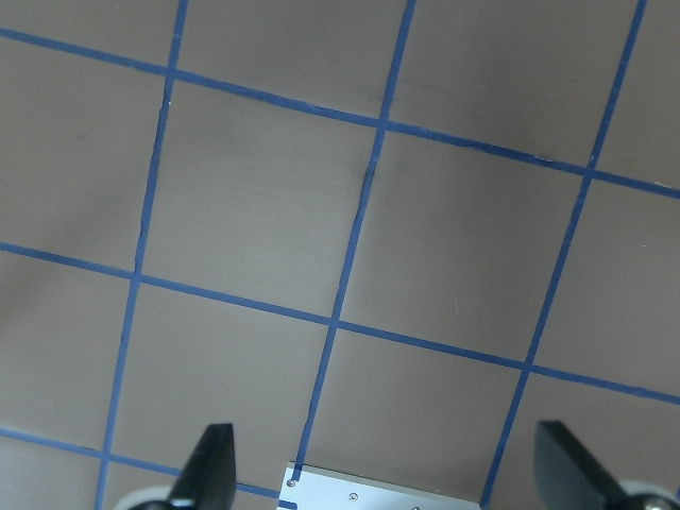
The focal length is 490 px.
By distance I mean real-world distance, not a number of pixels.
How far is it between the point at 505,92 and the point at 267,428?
19.14 inches

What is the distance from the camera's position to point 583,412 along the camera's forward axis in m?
0.605

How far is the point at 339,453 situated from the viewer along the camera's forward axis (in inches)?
24.30

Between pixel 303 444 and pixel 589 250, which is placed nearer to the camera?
pixel 589 250

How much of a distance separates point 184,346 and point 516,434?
423 mm

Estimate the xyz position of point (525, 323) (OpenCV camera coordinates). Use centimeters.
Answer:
(21.6, 8.3, 58.7)

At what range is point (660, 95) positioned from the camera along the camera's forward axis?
540 millimetres

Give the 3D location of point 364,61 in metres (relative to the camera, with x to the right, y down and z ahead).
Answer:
(0.022, -0.211, 0.538)

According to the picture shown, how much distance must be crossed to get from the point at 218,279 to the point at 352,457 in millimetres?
278

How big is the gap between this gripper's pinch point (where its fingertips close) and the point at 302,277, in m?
0.425

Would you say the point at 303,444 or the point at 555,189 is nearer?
the point at 555,189

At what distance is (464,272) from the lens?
1.893 feet

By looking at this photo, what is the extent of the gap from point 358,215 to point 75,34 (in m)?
0.369

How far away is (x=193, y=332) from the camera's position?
593 millimetres

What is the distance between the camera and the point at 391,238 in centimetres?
57.1

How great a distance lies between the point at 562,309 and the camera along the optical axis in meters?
0.583

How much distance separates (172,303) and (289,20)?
0.348 meters

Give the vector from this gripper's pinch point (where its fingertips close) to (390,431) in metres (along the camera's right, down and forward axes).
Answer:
(0.045, 0.163, 0.451)

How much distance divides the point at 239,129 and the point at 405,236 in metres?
0.224

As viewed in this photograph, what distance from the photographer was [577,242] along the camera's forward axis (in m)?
0.569

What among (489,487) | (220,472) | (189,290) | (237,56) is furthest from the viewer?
(489,487)

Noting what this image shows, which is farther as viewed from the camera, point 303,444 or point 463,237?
point 303,444

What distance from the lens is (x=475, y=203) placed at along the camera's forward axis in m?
0.563

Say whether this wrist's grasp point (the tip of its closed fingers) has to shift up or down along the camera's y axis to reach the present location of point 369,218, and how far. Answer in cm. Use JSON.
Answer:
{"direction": "up", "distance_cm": 10.0}

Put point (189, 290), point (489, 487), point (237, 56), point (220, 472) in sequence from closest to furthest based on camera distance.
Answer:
point (220, 472) < point (237, 56) < point (189, 290) < point (489, 487)

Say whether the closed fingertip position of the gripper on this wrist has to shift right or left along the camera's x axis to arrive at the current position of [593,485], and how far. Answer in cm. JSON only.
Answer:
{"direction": "right", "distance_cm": 4.4}

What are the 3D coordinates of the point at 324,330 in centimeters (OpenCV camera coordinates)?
(-2.4, 9.3, 59.1)
